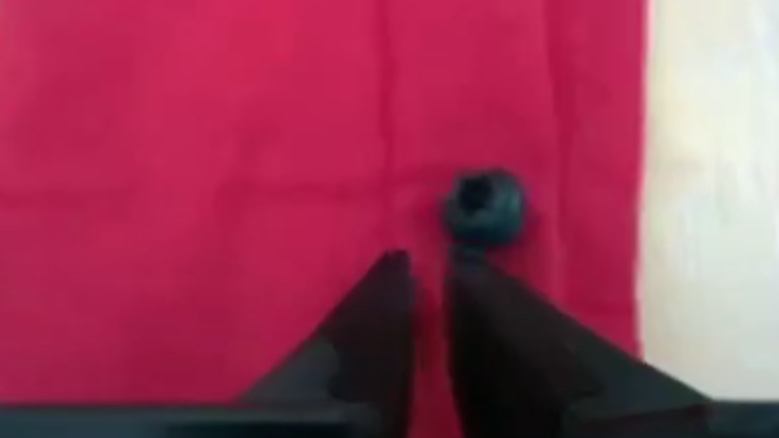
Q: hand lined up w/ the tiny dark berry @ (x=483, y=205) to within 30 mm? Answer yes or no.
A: yes
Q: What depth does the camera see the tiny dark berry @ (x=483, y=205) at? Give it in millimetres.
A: approx. 115 mm
